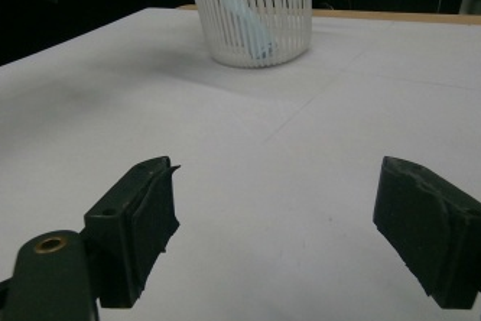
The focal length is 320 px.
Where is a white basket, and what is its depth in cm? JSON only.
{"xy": [257, 26], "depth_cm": 30.5}
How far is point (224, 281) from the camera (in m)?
0.155
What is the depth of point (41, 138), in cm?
29.5
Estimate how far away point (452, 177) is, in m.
0.184
